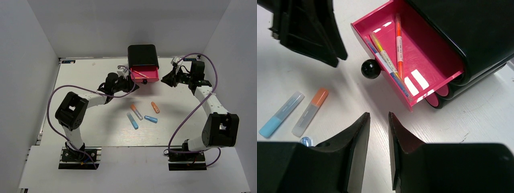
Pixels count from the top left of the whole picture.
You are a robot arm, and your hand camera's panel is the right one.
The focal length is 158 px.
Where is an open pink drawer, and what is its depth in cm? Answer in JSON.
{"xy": [417, 56], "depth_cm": 26.0}
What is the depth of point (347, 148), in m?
0.070
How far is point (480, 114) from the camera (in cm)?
35.6
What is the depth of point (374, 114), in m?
0.360
